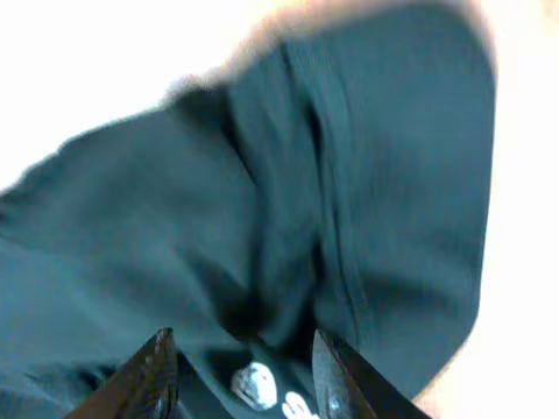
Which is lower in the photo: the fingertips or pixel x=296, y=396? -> pixel x=296, y=396
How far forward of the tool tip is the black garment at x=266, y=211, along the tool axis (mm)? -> 87 mm
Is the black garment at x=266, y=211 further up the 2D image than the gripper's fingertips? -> yes
